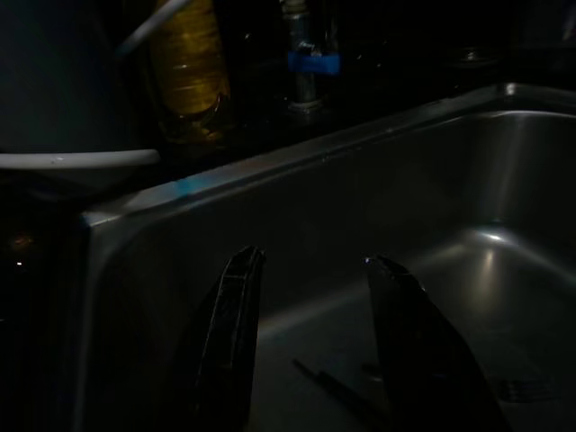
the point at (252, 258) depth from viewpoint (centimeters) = 9.8
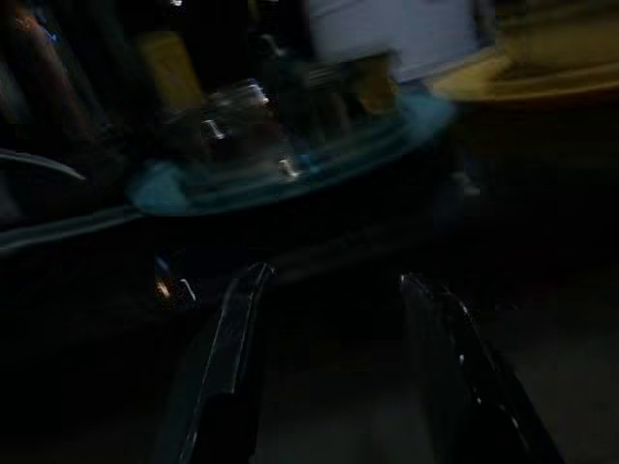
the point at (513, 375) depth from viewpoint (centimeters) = 7.1
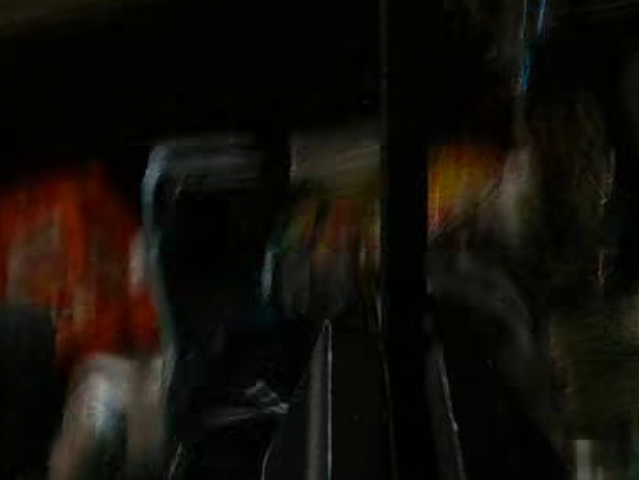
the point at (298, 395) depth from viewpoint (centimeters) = 8.2
